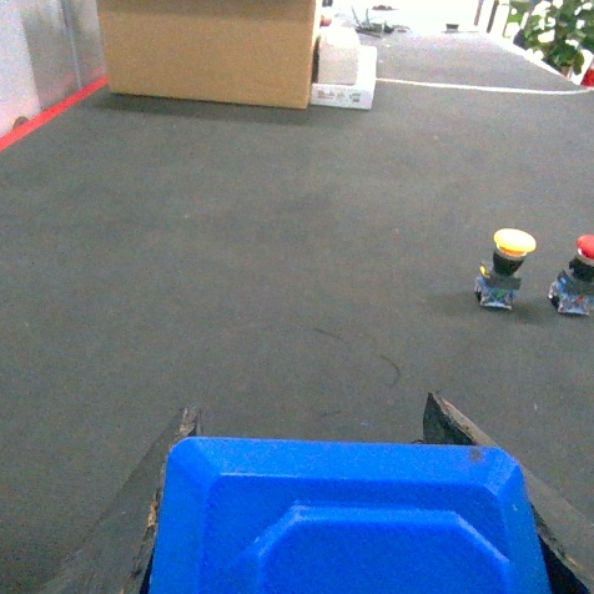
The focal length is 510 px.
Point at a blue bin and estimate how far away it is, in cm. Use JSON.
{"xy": [267, 518], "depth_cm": 6.1}
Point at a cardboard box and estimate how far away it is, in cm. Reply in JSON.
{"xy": [327, 94], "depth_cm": 112.5}
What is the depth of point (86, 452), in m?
0.379
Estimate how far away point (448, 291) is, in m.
0.559
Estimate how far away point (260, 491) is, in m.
0.062
